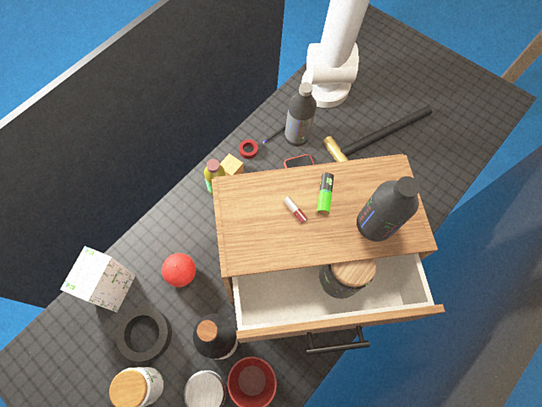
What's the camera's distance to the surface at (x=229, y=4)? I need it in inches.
48.9 in or so.

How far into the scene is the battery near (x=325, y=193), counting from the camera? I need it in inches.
Roughly 25.4 in.

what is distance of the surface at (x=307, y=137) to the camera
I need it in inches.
40.4 in.

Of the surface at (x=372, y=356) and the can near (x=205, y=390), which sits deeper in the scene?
The surface at (x=372, y=356) is further.

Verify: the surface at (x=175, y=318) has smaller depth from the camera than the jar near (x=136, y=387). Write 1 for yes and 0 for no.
0

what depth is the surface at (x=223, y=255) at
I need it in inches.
Depth: 24.3 in.

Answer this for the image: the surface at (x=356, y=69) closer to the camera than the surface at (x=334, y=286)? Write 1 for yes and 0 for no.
0

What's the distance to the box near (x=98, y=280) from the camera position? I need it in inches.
About 28.0 in from the camera.

